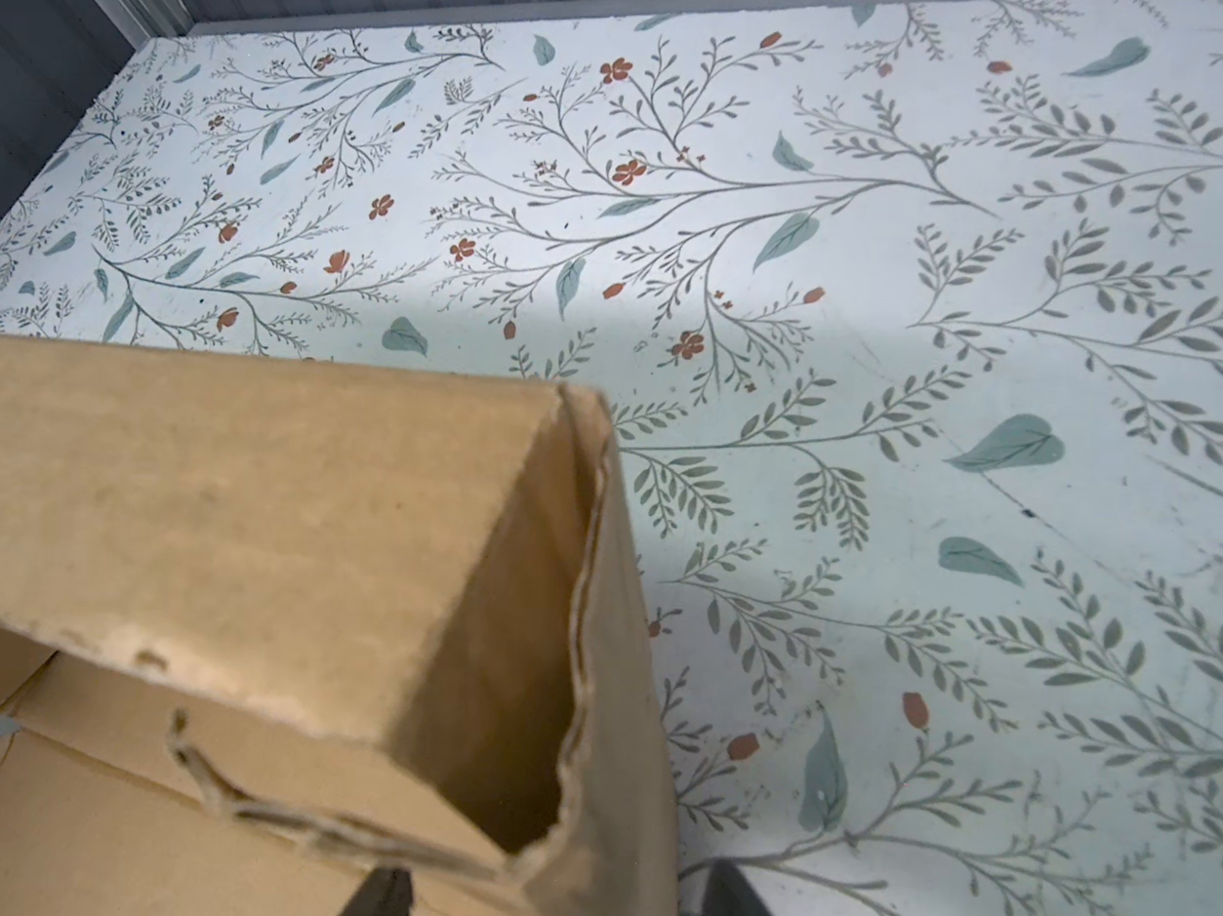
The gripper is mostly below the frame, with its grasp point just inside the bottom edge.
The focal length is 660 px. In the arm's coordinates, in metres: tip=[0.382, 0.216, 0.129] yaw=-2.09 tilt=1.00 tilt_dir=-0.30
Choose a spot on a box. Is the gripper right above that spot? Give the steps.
Box: at (292, 567)
Spot straight below the gripper: (669, 897)
Error right in the image ≈ -0.013 m
Error up in the image ≈ 0.029 m
Image right, in the arm's axes = (cos(yaw), sin(yaw)) = (cos(-2.09), sin(-2.09)) = (-0.496, -0.868)
Image up, in the arm's axes = (-sin(yaw), cos(yaw)) = (0.868, -0.496)
Move = error right × image right + error up × image up = -0.013 × (-0.496, -0.868) + 0.029 × (0.868, -0.496) = (0.032, -0.003) m
Goal = tip + move = (0.382, 0.216) + (0.032, -0.003) = (0.414, 0.213) m
Length of the move = √(0.032² + (-0.003)²) = 0.032 m
Lined up (within 0.02 m)? 0.032 ≥ 0.02, so no
